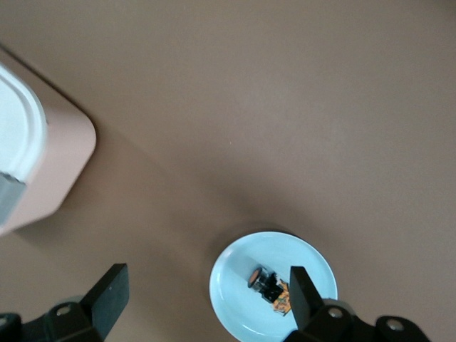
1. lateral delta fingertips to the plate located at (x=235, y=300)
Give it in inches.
0.9 inches right
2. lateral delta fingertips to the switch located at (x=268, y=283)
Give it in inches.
2.7 inches right
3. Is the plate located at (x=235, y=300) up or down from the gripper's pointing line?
down
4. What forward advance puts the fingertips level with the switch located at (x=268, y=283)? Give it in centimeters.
21.7 centimeters
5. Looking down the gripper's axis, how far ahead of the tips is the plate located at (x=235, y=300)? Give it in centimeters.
24.4 centimeters
